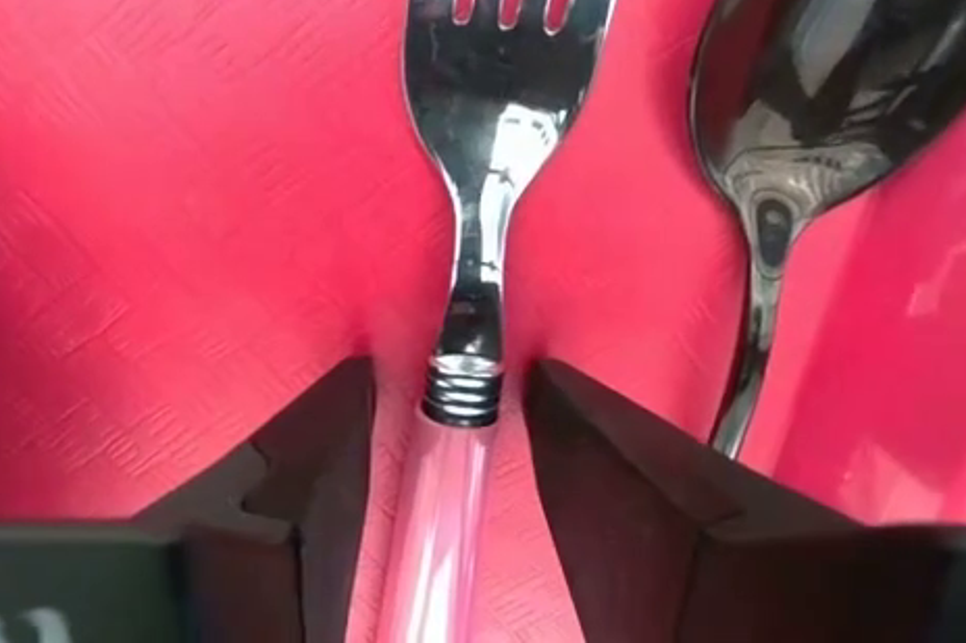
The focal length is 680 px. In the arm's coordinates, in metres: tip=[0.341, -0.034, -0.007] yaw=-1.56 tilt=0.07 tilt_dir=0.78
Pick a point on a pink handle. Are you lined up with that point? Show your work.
Pink handle: at (442, 517)
Spot straight below the gripper: (449, 388)
Gap right in the image ≈ -0.001 m
Gap up in the image ≈ -0.013 m
Image right, in the arm's axes = (cos(yaw), sin(yaw)) = (cos(-1.56), sin(-1.56)) = (0.011, -1.000)
Image up, in the arm's axes = (-sin(yaw), cos(yaw)) = (1.000, 0.011)
Move = gap right * image right + gap up * image up = -0.001 * (0.011, -1.000) + (-0.013) * (1.000, 0.011) = (-0.013, 0.001) m
Target = tip + move = (0.341, -0.034) + (-0.013, 0.001) = (0.328, -0.033) m
Length of the move = sqrt((-0.013)^2 + 0.001^2) = 0.013 m
Lined up (within 0.02 m)? 0.013 < 0.02, so yes
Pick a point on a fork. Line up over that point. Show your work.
Fork: at (496, 142)
Spot straight below the gripper: (449, 388)
Gap right in the image ≈ 0.004 m
Gap up in the image ≈ 0.040 m
Image right, in the arm's axes = (cos(yaw), sin(yaw)) = (cos(-1.56), sin(-1.56)) = (0.011, -1.000)
Image up, in the arm's axes = (-sin(yaw), cos(yaw)) = (1.000, 0.011)
Move = gap right * image right + gap up * image up = 0.004 * (0.011, -1.000) + 0.040 * (1.000, 0.011) = (0.040, -0.004) m
Target = tip + move = (0.341, -0.034) + (0.040, -0.004) = (0.381, -0.038) m
Length of the move = sqrt(0.040^2 + (-0.004)^2) = 0.040 m
Lined up before moving (within 0.02 m)? 0.040 >= 0.02, so no
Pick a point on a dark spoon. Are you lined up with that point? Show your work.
Dark spoon: at (817, 82)
Spot straight below the gripper: (449, 388)
Gap right in the image ≈ 0.046 m
Gap up in the image ≈ 0.048 m
Image right, in the arm's axes = (cos(yaw), sin(yaw)) = (cos(-1.56), sin(-1.56)) = (0.011, -1.000)
Image up, in the arm's axes = (-sin(yaw), cos(yaw)) = (1.000, 0.011)
Move = gap right * image right + gap up * image up = 0.046 * (0.011, -1.000) + 0.048 * (1.000, 0.011) = (0.049, -0.045) m
Target = tip + move = (0.341, -0.034) + (0.049, -0.045) = (0.390, -0.079) m
Length of the move = sqrt(0.049^2 + (-0.045)^2) = 0.067 m
Lined up (within 0.02 m)? 0.067 >= 0.02, so no
